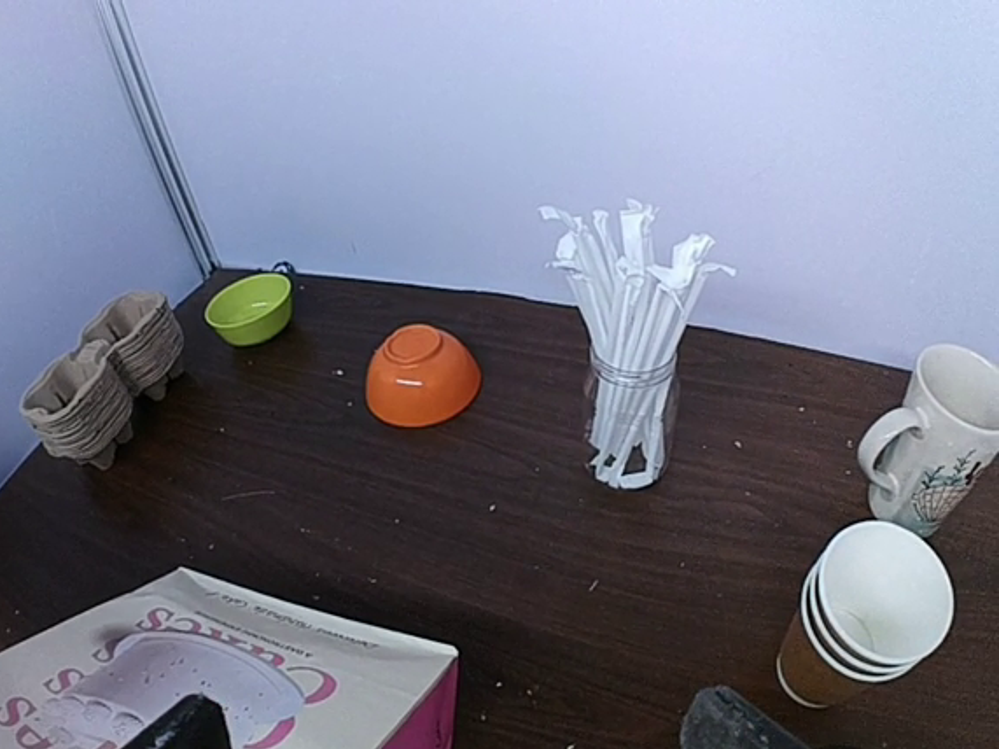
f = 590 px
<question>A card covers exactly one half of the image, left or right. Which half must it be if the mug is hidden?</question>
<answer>right</answer>
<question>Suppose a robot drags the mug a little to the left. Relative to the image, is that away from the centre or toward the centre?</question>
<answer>toward the centre</answer>
